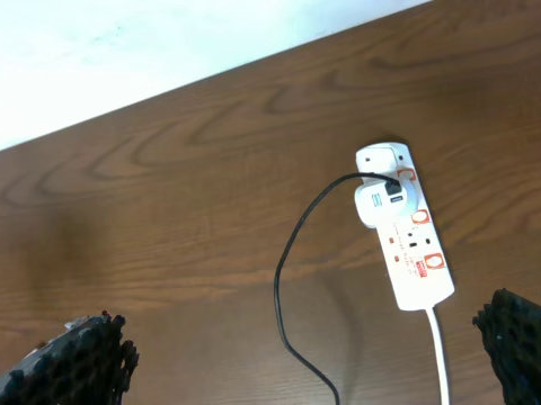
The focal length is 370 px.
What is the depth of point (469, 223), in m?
0.445
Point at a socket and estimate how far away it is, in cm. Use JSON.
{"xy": [410, 241], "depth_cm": 43.2}
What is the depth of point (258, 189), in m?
0.531
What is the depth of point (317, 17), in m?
0.533
